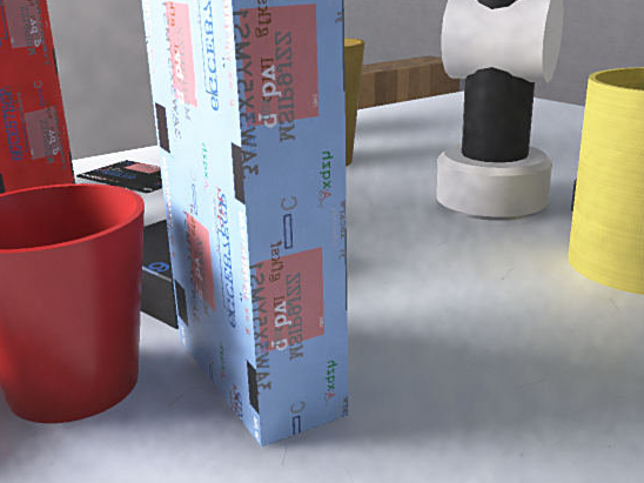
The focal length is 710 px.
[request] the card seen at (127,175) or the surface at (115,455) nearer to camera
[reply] The surface at (115,455).
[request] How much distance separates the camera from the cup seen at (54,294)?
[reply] About 23.9 cm.
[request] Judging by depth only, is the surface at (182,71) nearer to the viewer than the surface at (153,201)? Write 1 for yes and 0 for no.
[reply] 1
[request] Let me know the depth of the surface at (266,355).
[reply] About 23.9 cm.
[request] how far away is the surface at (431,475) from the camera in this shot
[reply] About 23.7 cm.
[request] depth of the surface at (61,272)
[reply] About 23.6 cm.
